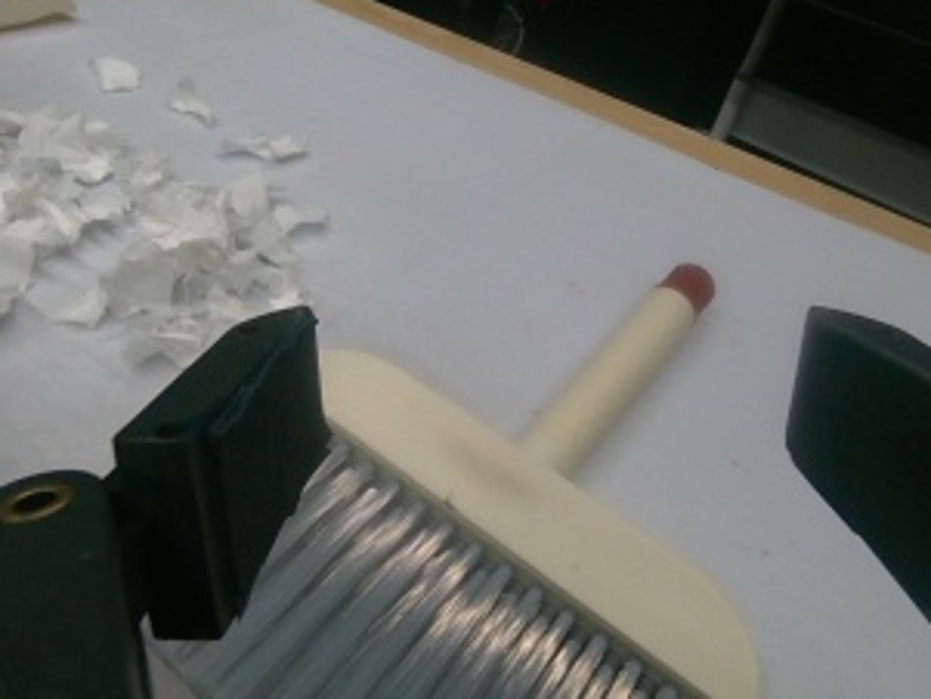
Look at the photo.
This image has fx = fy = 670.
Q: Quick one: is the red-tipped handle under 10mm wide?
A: no
